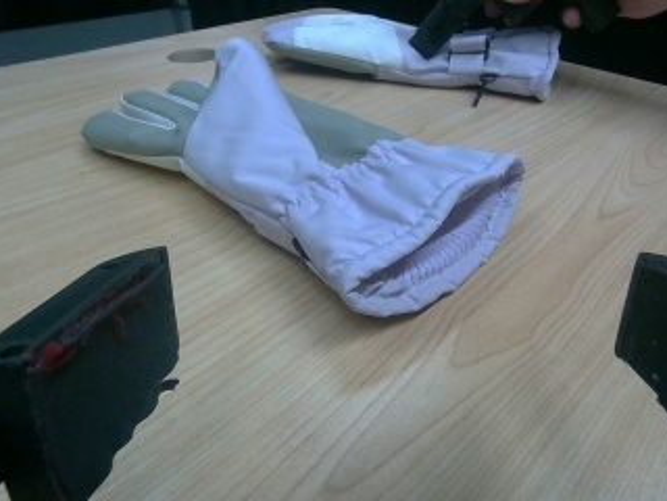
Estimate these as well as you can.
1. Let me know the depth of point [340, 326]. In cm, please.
Approximately 16.9 cm.
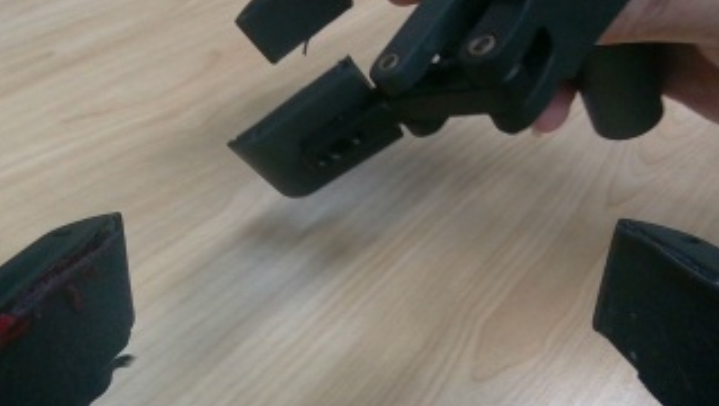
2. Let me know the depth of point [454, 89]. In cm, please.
Approximately 10.6 cm.
